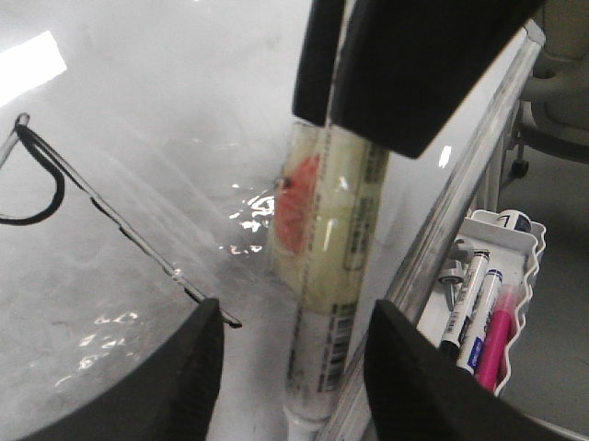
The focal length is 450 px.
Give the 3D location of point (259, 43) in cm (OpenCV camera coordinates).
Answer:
(-2.0, -8.6, 24.8)

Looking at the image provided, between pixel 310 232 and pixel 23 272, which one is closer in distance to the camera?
pixel 310 232

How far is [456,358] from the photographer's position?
1.221 ft

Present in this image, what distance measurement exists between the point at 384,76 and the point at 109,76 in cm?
14.4

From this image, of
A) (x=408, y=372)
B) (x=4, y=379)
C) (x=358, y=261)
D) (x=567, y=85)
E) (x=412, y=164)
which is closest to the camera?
(x=408, y=372)

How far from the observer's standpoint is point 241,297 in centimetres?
18.5

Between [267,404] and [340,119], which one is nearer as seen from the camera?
[340,119]

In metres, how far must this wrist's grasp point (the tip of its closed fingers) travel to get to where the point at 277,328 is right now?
0.075

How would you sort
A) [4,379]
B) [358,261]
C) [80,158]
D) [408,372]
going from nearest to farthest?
[408,372], [358,261], [4,379], [80,158]

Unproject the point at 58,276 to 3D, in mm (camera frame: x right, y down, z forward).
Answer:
(-79, 25, 152)

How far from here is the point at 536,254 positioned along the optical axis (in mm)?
464

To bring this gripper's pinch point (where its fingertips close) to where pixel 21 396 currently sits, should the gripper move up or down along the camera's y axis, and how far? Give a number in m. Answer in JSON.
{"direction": "down", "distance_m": 0.024}

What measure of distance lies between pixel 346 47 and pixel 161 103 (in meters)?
0.134

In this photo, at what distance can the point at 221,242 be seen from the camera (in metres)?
0.189

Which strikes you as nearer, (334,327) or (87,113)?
(334,327)

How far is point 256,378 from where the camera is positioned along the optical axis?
0.574ft

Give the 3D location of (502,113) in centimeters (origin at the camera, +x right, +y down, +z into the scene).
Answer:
(16.3, -7.0, 36.1)

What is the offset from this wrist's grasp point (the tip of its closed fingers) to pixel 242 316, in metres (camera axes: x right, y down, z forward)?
(-0.021, 0.013, 0.065)

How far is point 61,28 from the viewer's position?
188mm

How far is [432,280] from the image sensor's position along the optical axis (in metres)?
0.240

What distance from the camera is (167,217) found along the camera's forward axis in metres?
0.181

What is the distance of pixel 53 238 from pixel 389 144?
0.121m

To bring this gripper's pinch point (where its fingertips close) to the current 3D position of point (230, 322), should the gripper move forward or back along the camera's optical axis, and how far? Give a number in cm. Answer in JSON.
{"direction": "forward", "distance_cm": 6.2}

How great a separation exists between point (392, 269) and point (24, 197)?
0.168 meters

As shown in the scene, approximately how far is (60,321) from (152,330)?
3.0cm

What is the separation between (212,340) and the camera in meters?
0.100

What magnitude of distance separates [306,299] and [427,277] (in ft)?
0.488
